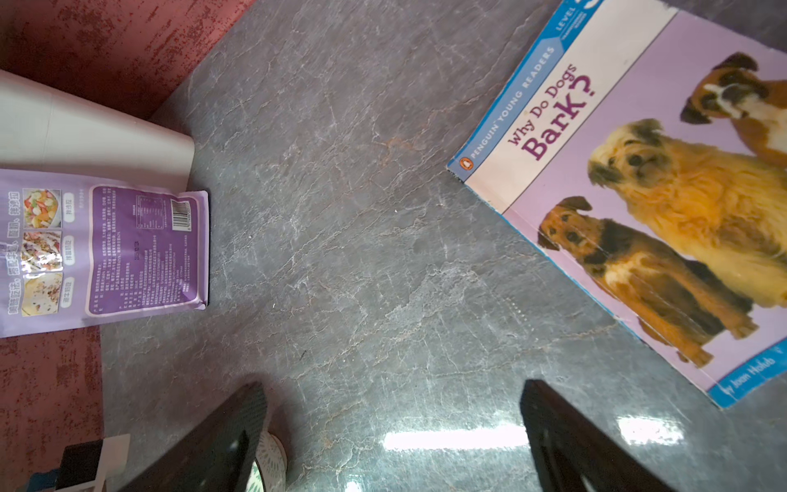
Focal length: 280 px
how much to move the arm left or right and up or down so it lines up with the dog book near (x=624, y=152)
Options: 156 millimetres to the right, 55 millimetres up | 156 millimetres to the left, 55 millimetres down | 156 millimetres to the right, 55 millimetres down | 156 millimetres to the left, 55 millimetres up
156 millimetres to the right, 55 millimetres up
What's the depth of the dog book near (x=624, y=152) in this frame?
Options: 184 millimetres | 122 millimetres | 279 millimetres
184 millimetres
